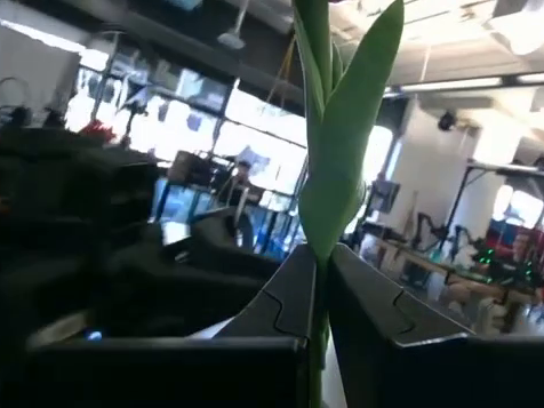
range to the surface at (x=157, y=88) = 4.04 meters
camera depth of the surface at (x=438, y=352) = 0.04 meters
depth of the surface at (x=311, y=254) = 0.10 meters
